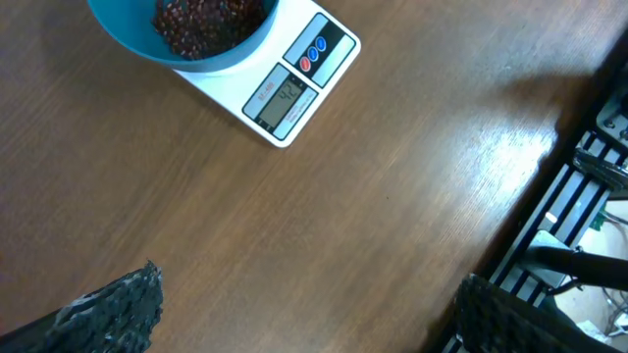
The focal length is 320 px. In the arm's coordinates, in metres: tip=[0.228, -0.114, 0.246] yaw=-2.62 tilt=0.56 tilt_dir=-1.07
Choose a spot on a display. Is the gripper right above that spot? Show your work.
Display: at (288, 93)
Where the gripper would land: (309, 231)
Error right in the picture ≈ -0.025 m
Error up in the picture ≈ 0.149 m
Picture right, in the arm's axes = (cos(yaw), sin(yaw)) = (cos(-2.62), sin(-2.62)) = (-0.867, -0.498)
Picture up, in the arm's axes = (-sin(yaw), cos(yaw)) = (0.498, -0.867)
Move = error right × picture right + error up × picture up = -0.025 × (-0.867, -0.498) + 0.149 × (0.498, -0.867) = (0.096, -0.117) m
Goal = tip + move = (0.228, -0.114) + (0.096, -0.117) = (0.324, -0.231) m
Distance to move = √(0.096² + (-0.117)²) = 0.151 m
Lined up (within 0.02 m)? 0.151 ≥ 0.02, so no
